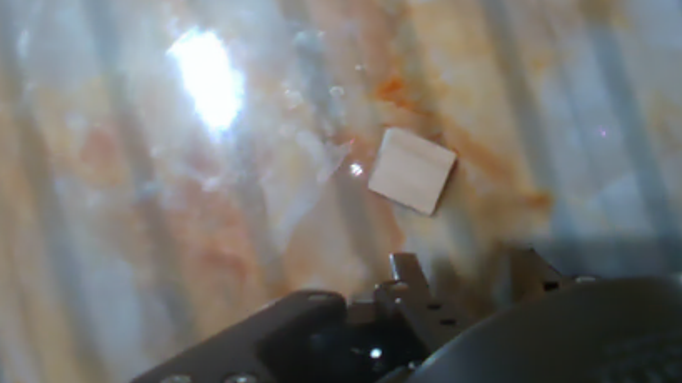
How wide is the small block near [416, 164], so I know how far to open the claw?
[a] 31 mm [b] 14 mm
a
Give the depth of the small block near [416, 164] relative to the camera.
[a] 613 mm [b] 323 mm
b
